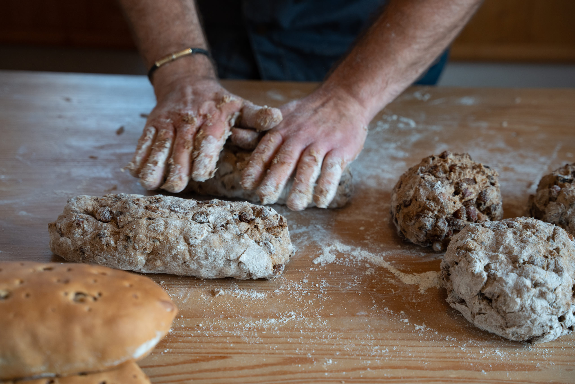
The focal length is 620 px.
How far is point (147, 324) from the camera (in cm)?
47.3
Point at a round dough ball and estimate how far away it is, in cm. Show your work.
Pixel: (444, 198)
Opposite edges: (393, 218), (498, 175)
Size in the image = sqrt((498 - 393)**2 + (218 - 175)**2) = 113 px
True size ~ 11.7 cm
Depth = focal length * true size / size in the image = 620 * 11.7 / 113 = 64.2 cm
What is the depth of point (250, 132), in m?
0.692
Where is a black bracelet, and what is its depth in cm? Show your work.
Pixel: (177, 56)
Opposite edges: (148, 71), (204, 49)
Size in the image = sqrt((204 - 148)**2 + (71 - 49)**2) = 60 px
True size ~ 7.9 cm
Depth = focal length * true size / size in the image = 620 * 7.9 / 60 = 81.6 cm
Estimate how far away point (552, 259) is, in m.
0.554
